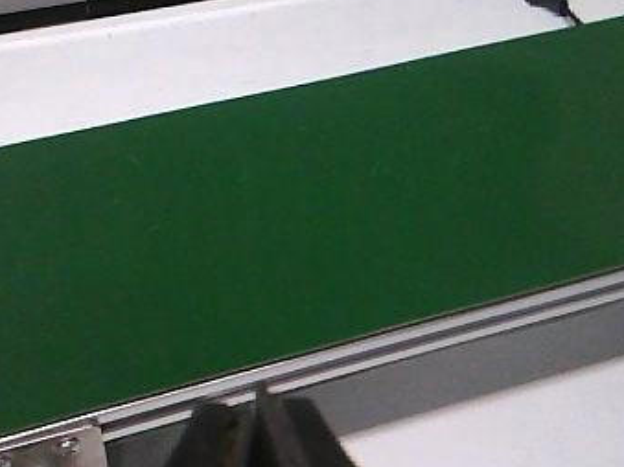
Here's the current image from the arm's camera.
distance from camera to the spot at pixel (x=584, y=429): 15.8 in
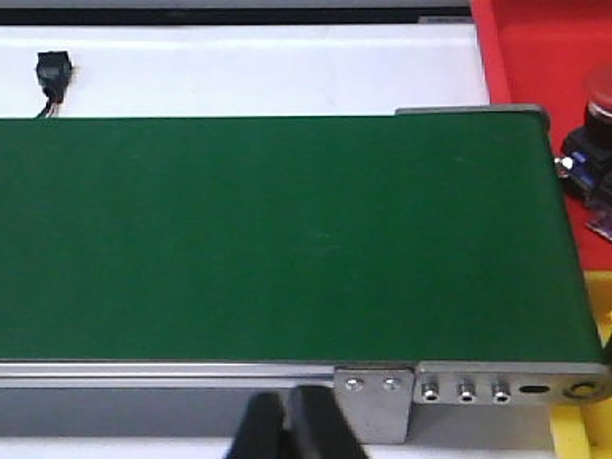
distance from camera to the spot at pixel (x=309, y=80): 21.2 in
